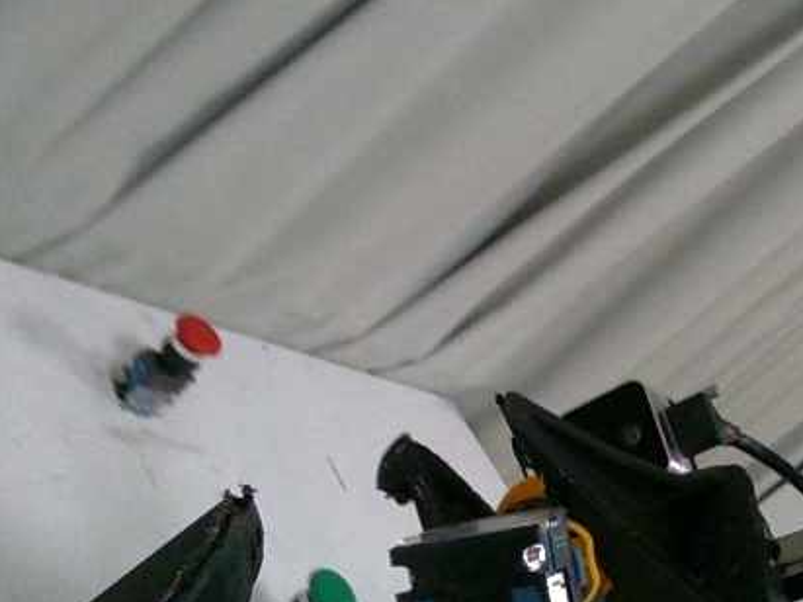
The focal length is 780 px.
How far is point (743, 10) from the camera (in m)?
0.732
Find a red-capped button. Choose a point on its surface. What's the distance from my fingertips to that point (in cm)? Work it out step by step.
Where the fingertips would meet: at (564, 504), depth ≈ 10.2 cm
Red-capped button: at (174, 354), depth ≈ 54.8 cm
Ahead = object depth - fingertip depth = 54.8 - 10.2 = 44.6 cm
Right of the fingertips ≈ -23.6 cm
Down from the fingertips ≈ -1.1 cm
Total distance = sqrt(ahead^2 + right^2 + down^2) = sqrt(44.6^2 + (-23.6)^2 + (-1.1)^2) = 50.5 cm
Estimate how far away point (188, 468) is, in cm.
56.8
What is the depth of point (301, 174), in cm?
60.7
